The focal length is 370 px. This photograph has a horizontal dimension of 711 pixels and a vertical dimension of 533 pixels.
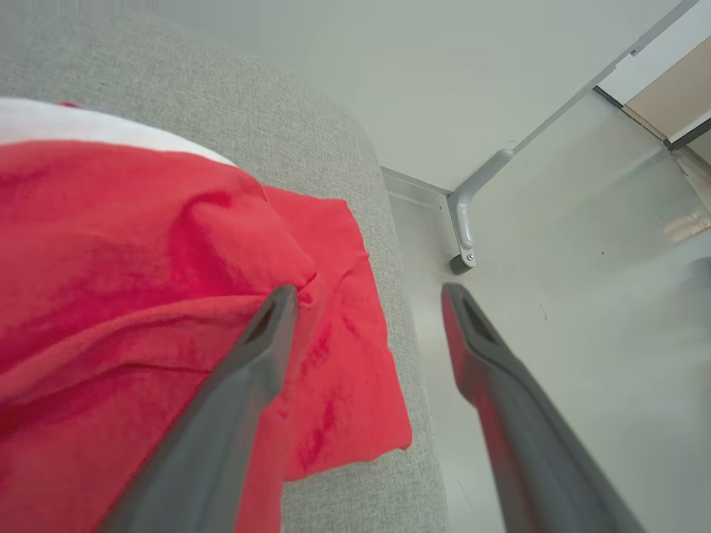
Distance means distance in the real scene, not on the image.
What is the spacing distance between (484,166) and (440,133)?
186 mm

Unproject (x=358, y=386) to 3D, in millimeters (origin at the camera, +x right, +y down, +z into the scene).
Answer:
(2, 58, 175)

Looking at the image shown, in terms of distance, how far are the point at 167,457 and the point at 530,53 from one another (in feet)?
2.561

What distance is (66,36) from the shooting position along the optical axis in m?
0.209

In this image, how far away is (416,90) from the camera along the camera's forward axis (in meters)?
0.685

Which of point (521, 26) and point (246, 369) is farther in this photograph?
point (521, 26)

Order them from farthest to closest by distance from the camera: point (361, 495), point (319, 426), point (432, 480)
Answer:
point (432, 480) → point (361, 495) → point (319, 426)

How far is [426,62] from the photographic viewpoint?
637 mm

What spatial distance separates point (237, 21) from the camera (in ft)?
1.765

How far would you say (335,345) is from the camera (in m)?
0.178

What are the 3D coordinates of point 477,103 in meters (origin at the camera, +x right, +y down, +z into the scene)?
(0.244, -0.328, 0.729)

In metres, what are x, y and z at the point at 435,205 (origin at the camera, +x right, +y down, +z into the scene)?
(0.233, -0.177, 1.061)

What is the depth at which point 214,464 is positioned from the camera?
0.062 m

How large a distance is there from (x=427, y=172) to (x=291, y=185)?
0.725 meters

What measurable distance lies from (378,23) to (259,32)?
18.7 cm

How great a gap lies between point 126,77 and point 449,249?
35.46 inches

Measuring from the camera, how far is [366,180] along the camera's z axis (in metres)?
0.306

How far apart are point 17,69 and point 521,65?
0.725 m

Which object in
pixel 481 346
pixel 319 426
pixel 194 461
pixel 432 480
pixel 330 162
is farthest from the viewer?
pixel 330 162

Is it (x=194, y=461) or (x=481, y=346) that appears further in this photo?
(x=481, y=346)

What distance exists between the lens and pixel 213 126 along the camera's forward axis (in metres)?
0.237

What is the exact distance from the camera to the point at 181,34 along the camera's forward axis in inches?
10.87

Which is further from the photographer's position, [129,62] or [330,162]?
[330,162]
